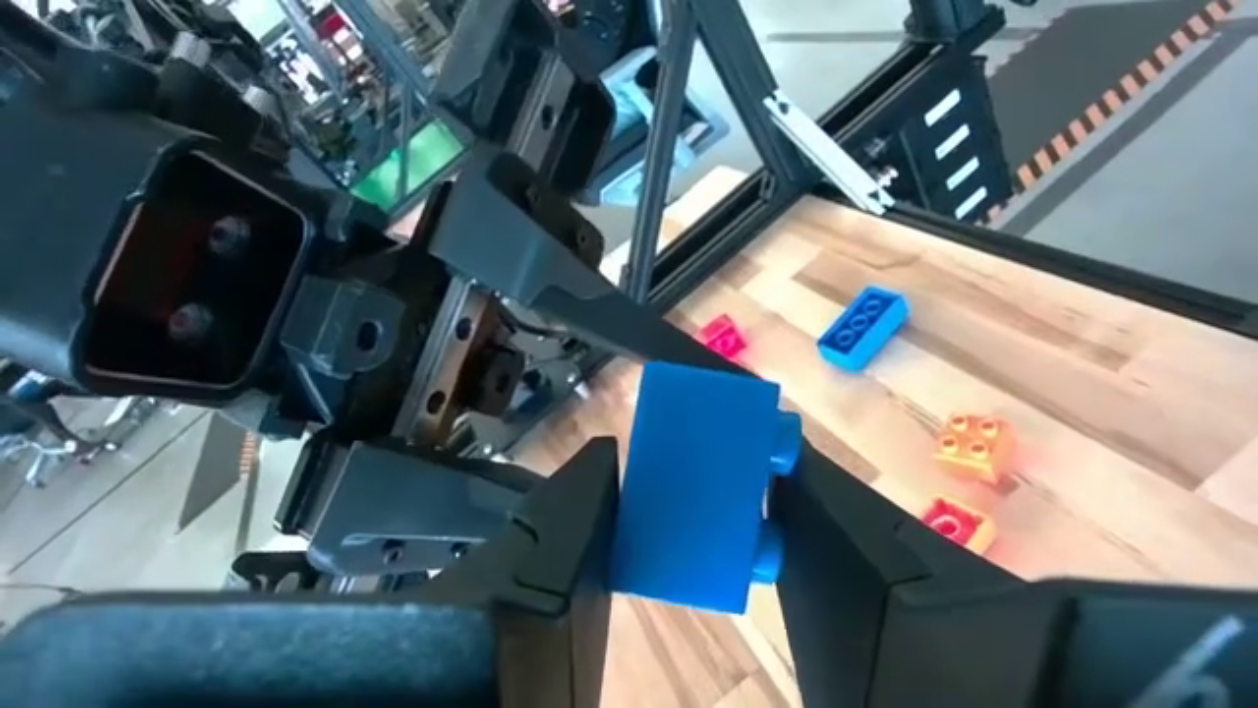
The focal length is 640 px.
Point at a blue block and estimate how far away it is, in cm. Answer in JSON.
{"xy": [714, 441], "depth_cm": 9.1}
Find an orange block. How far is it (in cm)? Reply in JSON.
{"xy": [975, 443], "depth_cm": 36.1}
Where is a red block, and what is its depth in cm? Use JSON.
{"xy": [728, 335], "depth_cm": 56.0}
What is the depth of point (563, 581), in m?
0.061
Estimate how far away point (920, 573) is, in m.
0.064
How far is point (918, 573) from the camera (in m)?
0.064
